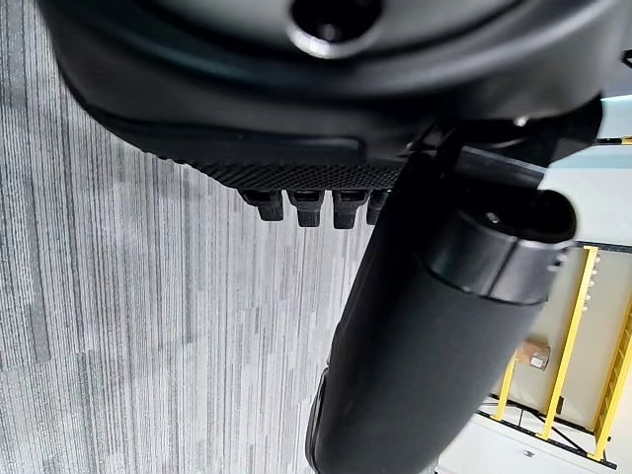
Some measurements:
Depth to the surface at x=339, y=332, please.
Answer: about 74 millimeters
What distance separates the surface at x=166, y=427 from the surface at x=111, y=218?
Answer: about 549 millimeters
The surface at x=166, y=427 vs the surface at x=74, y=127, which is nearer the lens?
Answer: the surface at x=74, y=127
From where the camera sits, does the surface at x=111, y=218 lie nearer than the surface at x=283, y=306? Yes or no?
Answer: yes
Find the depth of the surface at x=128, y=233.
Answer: about 600 millimeters
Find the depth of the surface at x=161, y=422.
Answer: about 748 millimeters
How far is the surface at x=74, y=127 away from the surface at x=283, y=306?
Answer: about 744 millimeters
